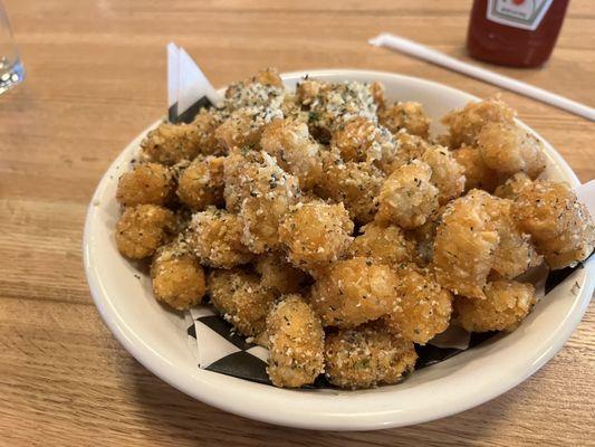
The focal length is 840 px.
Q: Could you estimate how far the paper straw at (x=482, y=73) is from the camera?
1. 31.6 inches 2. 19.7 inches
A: 2
